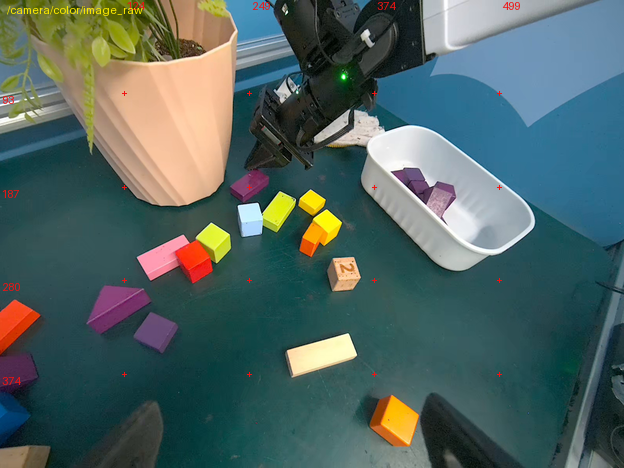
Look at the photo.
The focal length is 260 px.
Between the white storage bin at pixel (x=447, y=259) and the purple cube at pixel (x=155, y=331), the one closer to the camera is the purple cube.
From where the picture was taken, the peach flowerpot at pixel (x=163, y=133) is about 27.1 cm away.
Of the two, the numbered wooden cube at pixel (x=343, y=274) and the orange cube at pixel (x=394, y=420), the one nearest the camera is the orange cube.
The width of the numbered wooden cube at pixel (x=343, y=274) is 3.9 cm.
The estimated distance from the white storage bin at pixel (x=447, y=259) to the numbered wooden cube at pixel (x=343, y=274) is 15.9 cm.
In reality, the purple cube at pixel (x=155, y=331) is 3.4 cm wide.
